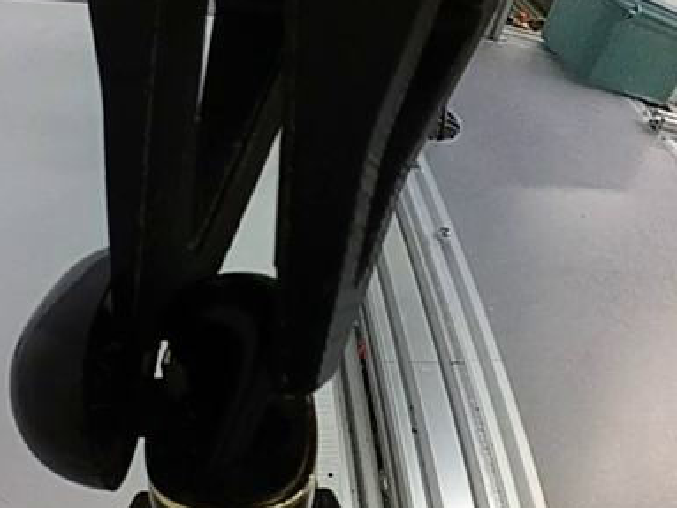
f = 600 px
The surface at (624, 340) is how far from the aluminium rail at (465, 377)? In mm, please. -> approx. 169 mm
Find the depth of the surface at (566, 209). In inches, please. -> approx. 22.7 in
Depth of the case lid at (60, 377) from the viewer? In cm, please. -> approx. 6.6 cm
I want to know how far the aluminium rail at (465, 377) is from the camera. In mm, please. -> approx. 397 mm
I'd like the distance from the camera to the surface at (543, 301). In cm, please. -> approx. 47.2 cm
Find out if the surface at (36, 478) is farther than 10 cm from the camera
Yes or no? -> yes
